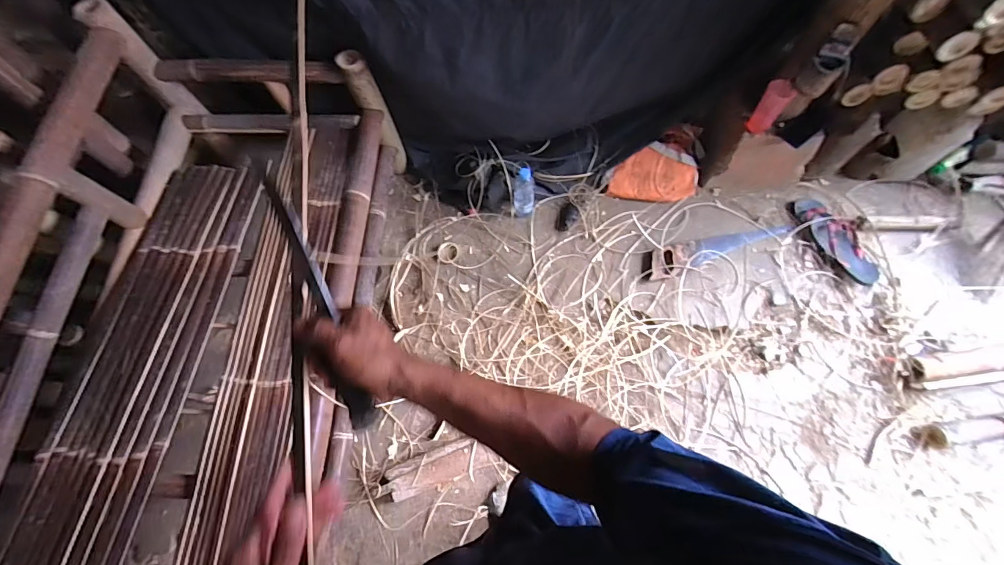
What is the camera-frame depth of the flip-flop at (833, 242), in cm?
144.2
